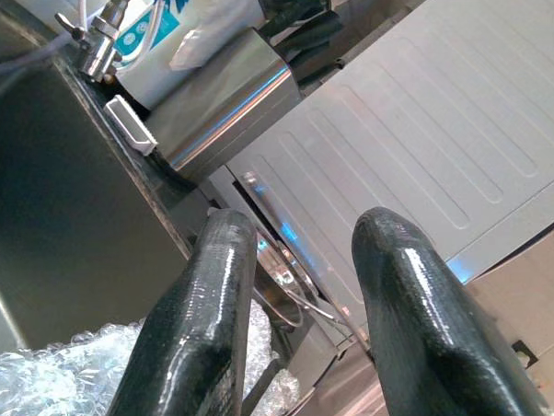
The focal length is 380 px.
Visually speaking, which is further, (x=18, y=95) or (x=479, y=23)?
(x=479, y=23)

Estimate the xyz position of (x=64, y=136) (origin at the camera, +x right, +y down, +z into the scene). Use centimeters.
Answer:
(-26.0, -8.7, 44.8)

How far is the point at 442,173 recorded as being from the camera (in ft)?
2.435

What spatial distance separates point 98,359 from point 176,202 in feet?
1.100

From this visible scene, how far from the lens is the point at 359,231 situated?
94mm

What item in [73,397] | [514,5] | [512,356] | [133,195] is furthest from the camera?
[514,5]

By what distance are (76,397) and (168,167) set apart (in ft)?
1.388

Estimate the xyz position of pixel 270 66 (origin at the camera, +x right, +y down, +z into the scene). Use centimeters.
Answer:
(-1.0, -20.1, 52.2)

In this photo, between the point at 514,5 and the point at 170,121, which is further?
the point at 514,5

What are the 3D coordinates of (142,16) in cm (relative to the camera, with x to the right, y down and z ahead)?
(-20.0, -28.4, 54.0)

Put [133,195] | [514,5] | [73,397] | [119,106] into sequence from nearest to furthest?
1. [73,397]
2. [133,195]
3. [119,106]
4. [514,5]

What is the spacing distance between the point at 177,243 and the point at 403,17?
27.98 inches

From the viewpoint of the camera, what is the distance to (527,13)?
755 millimetres

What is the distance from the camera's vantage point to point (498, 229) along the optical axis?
715 millimetres

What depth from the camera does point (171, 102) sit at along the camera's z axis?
0.535m

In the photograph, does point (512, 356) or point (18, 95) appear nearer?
point (512, 356)

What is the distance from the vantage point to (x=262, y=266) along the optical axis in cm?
49.8

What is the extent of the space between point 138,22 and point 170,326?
1.945ft

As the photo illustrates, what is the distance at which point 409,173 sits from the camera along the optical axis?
2.473 ft

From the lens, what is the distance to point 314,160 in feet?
2.632

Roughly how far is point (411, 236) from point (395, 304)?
0.053 ft

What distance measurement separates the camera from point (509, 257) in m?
0.725

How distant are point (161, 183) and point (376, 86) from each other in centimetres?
52.7
